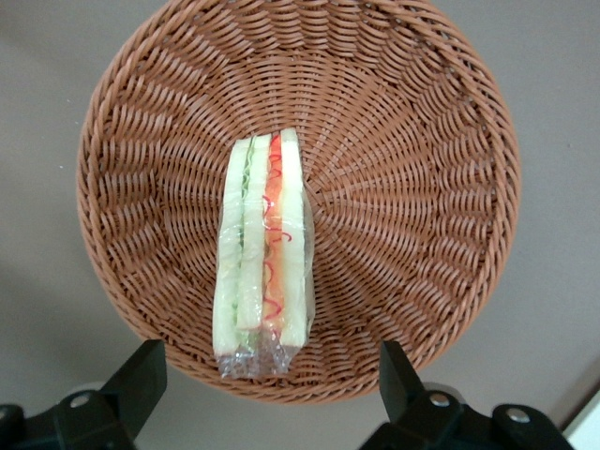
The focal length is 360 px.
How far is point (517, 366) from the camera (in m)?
0.319
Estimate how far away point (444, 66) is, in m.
0.226
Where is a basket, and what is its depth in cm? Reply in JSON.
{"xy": [390, 100], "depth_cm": 26.3}
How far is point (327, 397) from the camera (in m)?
0.266
